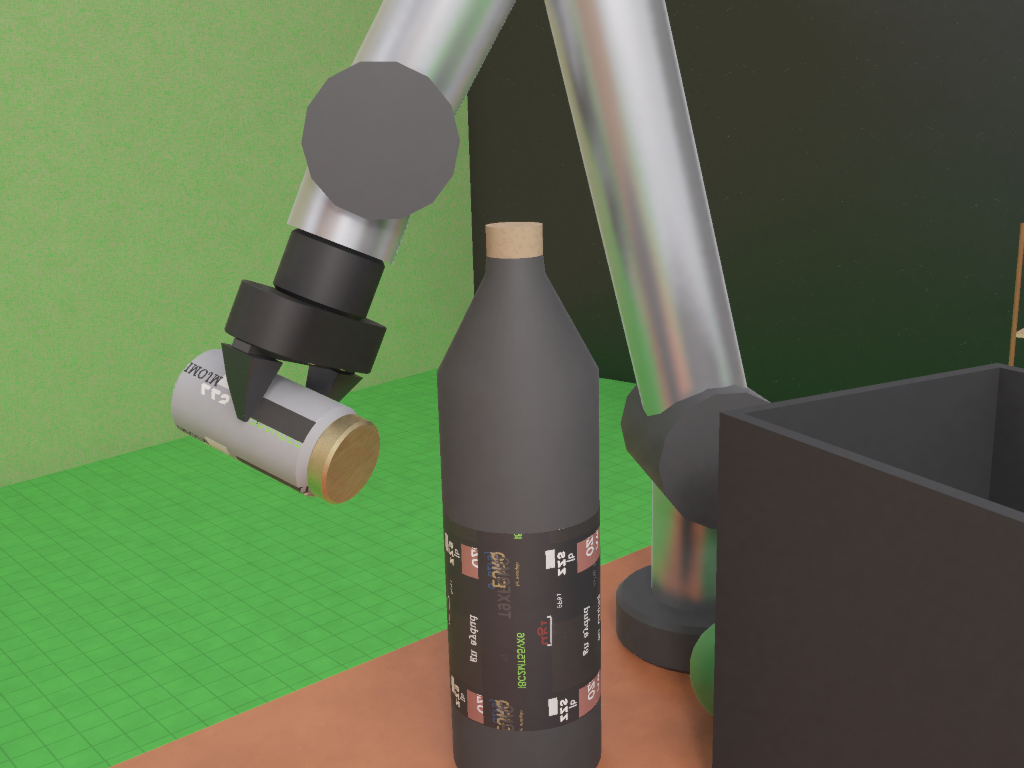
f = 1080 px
> Depth of the bottle seen at (521, 519) from the viewer?
1: 18 cm
2: 38 cm
3: 56 cm
4: 26 cm
3
> Does the jar seen at (279, 431) or pixel (937, 6) sit farther from the camera?
1: the jar seen at (279, 431)
2: pixel (937, 6)
2
> Pixel (707, 573) or pixel (906, 175): which one is nearer the camera?
1: pixel (906, 175)
2: pixel (707, 573)
2
> What's the range from the camera to pixel (670, 499)?
1: 70 cm
2: 43 cm
1
